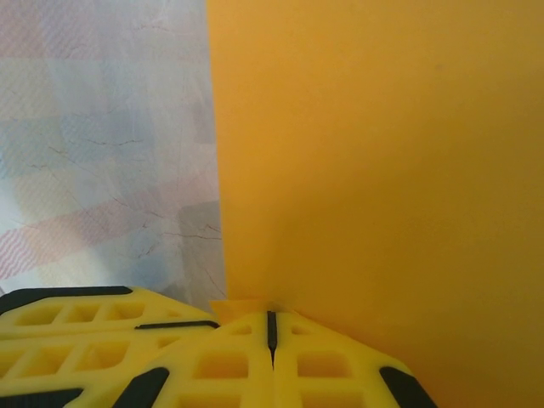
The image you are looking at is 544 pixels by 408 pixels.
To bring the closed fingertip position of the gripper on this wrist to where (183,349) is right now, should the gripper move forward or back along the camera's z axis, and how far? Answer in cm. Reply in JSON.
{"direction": "back", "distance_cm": 2.3}

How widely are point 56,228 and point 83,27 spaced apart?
0.439ft

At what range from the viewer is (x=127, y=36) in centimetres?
9.8

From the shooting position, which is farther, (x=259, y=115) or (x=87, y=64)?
(x=87, y=64)

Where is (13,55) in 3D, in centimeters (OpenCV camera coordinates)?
(-12.4, -7.3, 16.1)

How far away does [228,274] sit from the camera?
10.1 cm

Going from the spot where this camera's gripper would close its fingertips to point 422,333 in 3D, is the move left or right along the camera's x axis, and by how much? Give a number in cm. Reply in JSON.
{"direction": "right", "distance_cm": 2.9}

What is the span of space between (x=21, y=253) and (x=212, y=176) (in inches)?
11.27

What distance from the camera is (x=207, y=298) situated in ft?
0.375

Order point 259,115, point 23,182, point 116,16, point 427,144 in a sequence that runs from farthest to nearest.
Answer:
1. point 23,182
2. point 116,16
3. point 259,115
4. point 427,144

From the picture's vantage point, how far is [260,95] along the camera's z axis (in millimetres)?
74

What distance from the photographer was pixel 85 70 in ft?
0.394

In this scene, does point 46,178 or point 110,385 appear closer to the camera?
point 110,385

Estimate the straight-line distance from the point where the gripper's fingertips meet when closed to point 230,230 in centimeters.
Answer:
3.0

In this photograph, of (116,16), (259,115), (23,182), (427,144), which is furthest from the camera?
(23,182)

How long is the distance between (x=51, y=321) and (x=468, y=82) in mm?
120

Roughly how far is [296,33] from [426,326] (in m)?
0.062

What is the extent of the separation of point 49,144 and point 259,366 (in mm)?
160

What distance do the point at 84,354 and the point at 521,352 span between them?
9.1 cm

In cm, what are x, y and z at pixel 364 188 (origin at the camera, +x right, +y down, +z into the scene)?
(1.9, -0.3, 6.5)

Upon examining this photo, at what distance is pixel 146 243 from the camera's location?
0.131m

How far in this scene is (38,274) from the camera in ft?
0.890

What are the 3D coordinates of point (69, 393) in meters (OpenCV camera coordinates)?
(-0.041, 0.039, 0.069)

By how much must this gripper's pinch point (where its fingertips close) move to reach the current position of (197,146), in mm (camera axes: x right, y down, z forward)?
(-21, -51, 0)

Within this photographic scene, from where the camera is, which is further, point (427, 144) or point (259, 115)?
point (259, 115)

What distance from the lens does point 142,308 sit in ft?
0.339

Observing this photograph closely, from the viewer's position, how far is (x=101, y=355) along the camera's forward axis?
8.5 centimetres
